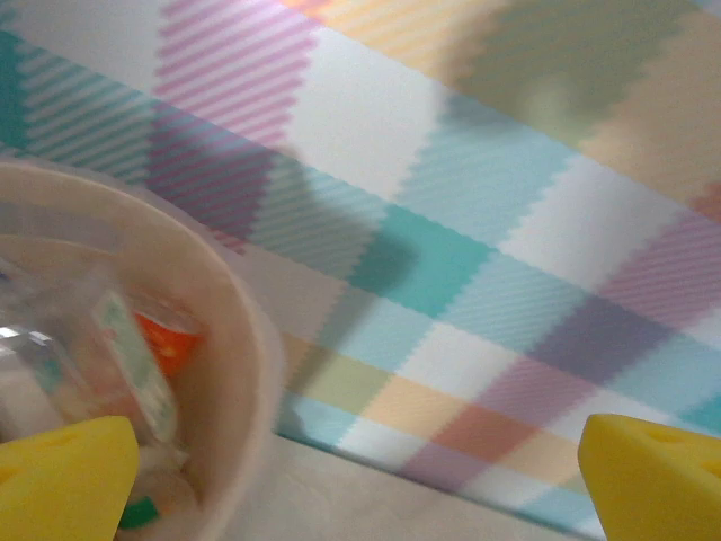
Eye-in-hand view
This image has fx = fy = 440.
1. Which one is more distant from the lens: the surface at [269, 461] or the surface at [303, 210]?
the surface at [269, 461]
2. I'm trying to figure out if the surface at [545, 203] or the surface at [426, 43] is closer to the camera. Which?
the surface at [426, 43]
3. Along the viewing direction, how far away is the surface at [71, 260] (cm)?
29.4 centimetres
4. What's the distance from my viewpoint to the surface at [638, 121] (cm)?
26.1 centimetres
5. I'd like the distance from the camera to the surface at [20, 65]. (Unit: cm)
28.9 centimetres
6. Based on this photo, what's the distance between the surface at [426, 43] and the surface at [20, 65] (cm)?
26.4 centimetres
